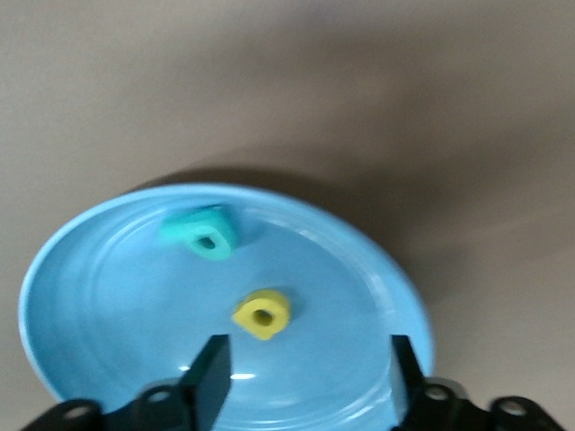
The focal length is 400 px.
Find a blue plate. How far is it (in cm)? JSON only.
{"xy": [122, 304], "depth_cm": 20.0}
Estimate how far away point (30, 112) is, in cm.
16.5
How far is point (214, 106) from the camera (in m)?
0.163
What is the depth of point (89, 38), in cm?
15.2
